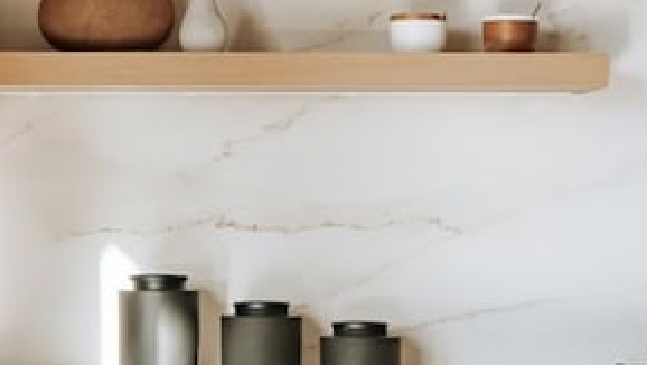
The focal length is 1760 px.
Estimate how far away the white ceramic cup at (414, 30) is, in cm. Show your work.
Edge pixels: (387, 32), (447, 32)
True span: about 10.9 cm
Span in pixels = 447 - 387 = 60 px
Depth = focal length * true span / span in pixels = 1760 * 10.9 / 60 = 319.7 cm
